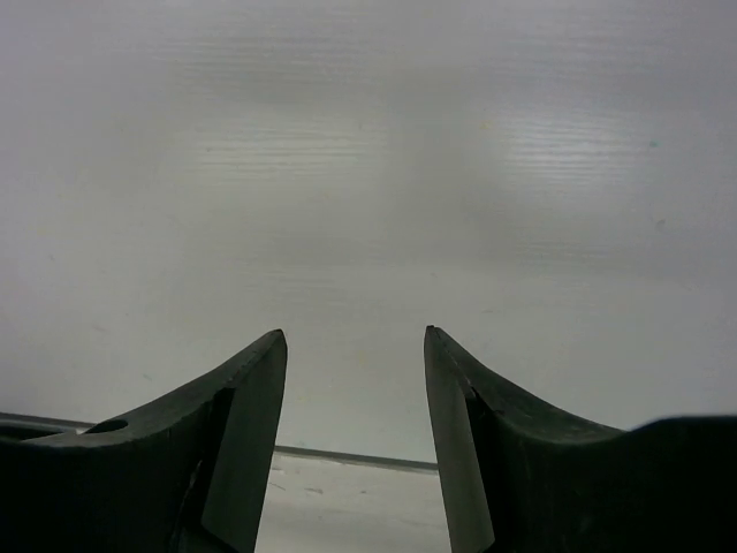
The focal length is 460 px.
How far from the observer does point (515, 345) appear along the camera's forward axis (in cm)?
29.9

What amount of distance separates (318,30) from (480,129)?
89 mm

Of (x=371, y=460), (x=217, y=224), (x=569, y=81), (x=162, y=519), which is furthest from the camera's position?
(x=371, y=460)

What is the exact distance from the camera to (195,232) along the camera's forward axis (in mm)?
278

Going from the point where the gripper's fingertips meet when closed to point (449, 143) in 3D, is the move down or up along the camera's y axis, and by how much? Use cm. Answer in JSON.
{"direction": "up", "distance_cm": 8.8}

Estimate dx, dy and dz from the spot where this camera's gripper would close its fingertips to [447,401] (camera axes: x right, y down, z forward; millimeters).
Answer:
(24, 11, -38)

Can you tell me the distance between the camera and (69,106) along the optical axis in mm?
240

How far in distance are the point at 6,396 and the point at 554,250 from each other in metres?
0.47

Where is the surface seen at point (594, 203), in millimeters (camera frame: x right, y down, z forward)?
(118, -40, 238)

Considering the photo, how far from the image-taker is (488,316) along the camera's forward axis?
0.29 m

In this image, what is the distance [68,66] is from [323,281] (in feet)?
0.58

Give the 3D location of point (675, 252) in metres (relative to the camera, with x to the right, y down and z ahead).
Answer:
(0.168, -0.015, 0.249)

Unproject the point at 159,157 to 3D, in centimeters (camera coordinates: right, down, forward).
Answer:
(-11.8, -6.8, 25.2)

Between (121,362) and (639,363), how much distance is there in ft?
1.24

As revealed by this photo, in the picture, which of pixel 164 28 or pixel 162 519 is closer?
pixel 162 519

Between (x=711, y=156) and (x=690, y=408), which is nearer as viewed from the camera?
(x=711, y=156)

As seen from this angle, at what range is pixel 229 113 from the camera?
0.766 ft

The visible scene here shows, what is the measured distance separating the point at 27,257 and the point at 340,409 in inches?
9.66

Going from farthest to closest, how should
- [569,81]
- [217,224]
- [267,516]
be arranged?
[267,516] > [217,224] > [569,81]

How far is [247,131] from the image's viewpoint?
23.8cm

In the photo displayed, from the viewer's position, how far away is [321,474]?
1.340 feet

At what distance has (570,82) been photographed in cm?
20.7

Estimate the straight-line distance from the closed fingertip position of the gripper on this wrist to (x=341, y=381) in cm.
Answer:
20.0

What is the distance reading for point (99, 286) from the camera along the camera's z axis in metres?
0.31

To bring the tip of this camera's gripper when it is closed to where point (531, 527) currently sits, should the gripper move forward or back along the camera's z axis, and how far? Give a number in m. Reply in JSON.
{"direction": "back", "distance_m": 0.089}

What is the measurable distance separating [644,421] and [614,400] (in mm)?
33

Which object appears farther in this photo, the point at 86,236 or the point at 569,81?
the point at 86,236
